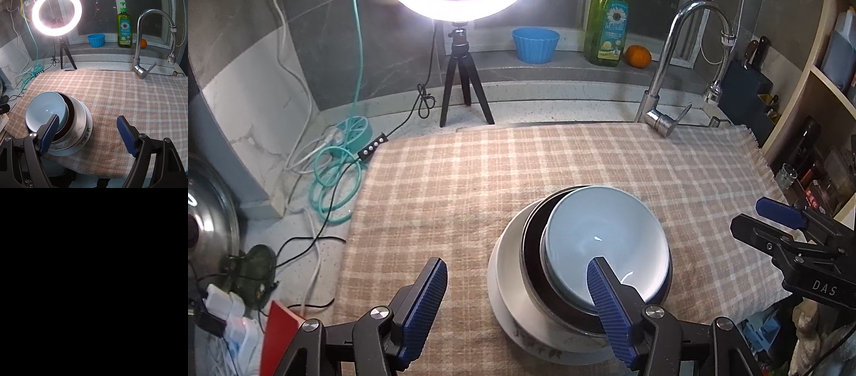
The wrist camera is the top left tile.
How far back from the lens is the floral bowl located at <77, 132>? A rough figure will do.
Looks like 0.25m.
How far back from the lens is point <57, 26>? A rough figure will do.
Looks like 0.36m.
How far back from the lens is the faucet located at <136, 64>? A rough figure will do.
Looks like 0.39m.
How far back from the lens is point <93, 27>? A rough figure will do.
Looks like 0.54m.
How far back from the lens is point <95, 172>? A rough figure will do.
Looks like 0.19m.
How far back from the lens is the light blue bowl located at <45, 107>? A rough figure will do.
Looks like 0.22m.
